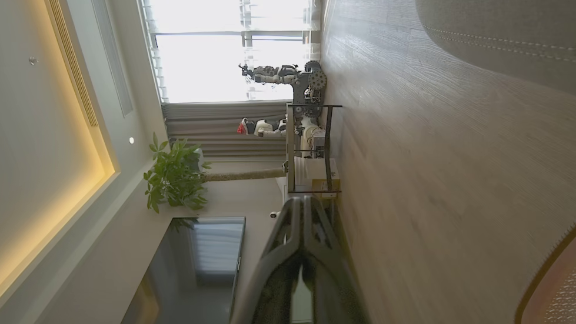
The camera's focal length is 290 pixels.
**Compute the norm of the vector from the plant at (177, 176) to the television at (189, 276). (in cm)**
around 157.3 cm

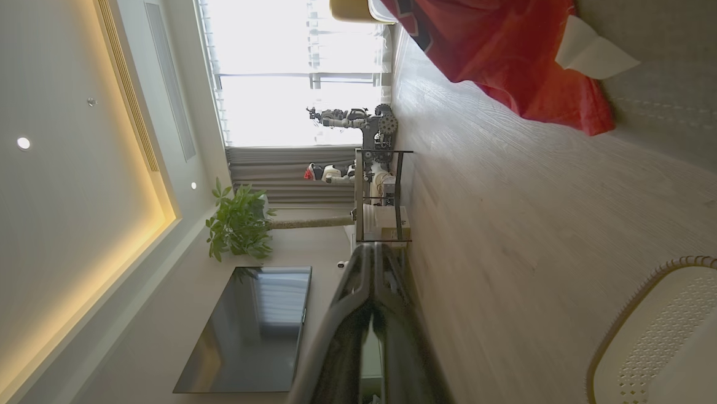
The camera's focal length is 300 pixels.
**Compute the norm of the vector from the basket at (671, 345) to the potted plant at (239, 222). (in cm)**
around 389.0 cm

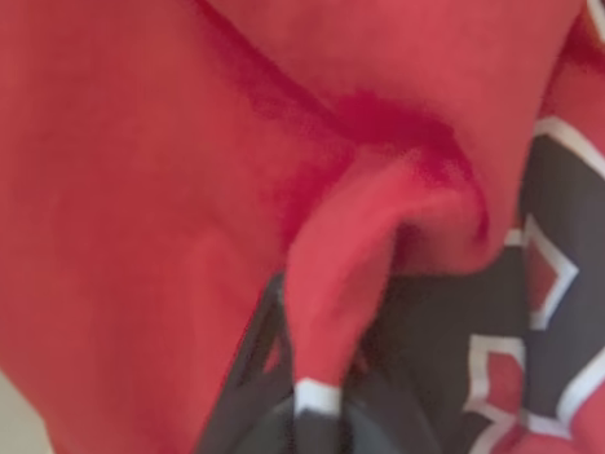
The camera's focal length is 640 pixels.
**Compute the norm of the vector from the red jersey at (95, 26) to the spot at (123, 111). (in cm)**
around 1.5 cm

